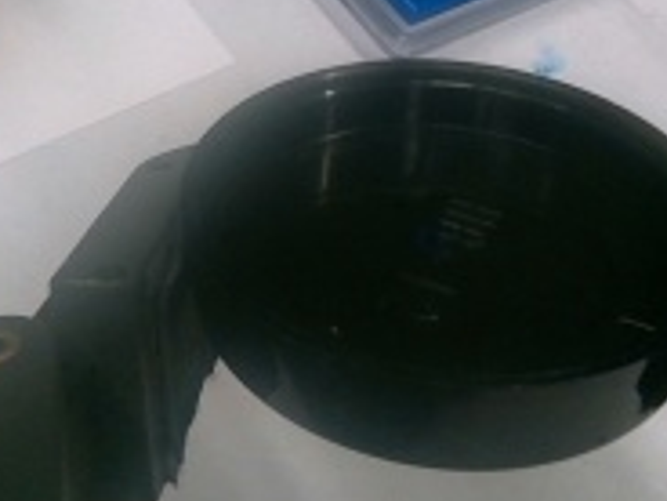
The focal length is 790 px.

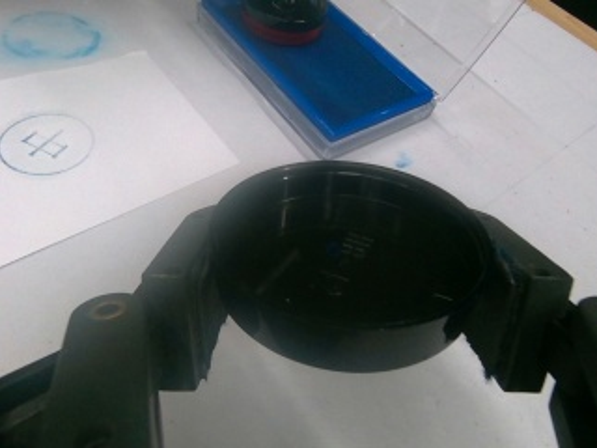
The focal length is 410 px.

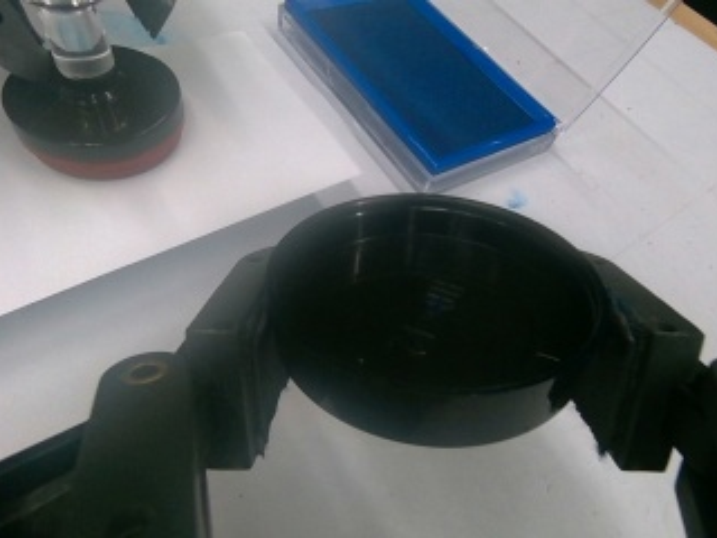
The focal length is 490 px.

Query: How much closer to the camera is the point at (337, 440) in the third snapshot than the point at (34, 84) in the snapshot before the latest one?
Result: 5 cm
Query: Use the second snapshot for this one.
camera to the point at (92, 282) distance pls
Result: 16 cm
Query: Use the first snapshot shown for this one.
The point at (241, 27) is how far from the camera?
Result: 21 cm
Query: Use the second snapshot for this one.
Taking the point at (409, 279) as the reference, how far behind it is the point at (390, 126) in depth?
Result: 13 cm
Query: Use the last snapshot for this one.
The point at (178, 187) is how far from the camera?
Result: 17 cm
